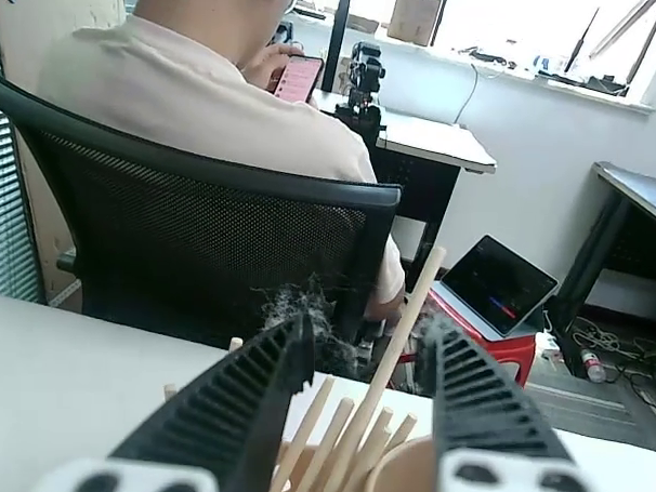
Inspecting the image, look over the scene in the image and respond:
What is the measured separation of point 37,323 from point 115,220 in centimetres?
19.0

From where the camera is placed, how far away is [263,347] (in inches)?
4.70

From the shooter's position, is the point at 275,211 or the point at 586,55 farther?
the point at 586,55

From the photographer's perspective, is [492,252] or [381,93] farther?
[381,93]

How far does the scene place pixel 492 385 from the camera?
0.10m

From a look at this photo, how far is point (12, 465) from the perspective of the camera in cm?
32.9

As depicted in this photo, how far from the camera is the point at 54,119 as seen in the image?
0.51m

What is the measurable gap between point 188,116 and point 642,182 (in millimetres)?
2063

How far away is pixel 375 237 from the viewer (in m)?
0.58

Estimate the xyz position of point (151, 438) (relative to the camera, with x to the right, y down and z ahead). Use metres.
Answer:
(-0.031, 0.034, 0.088)

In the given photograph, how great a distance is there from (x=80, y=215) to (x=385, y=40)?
66.14 inches

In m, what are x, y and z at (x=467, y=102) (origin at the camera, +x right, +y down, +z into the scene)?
(0.594, -0.614, 2.075)

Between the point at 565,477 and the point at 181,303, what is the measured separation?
0.68 metres

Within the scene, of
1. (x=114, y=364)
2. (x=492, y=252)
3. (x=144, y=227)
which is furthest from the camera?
(x=492, y=252)

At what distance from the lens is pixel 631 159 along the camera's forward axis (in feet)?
6.90

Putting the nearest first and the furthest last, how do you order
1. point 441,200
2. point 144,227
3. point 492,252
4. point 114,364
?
point 114,364 → point 144,227 → point 492,252 → point 441,200

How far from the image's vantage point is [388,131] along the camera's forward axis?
1.80 m

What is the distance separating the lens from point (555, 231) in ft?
7.40

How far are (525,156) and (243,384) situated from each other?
225.2 centimetres

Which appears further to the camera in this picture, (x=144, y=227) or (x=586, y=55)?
(x=586, y=55)

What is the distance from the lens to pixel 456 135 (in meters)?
1.96

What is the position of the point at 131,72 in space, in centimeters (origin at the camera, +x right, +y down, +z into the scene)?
(-22.1, -19.5, 56.0)

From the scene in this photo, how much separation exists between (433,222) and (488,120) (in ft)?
1.72
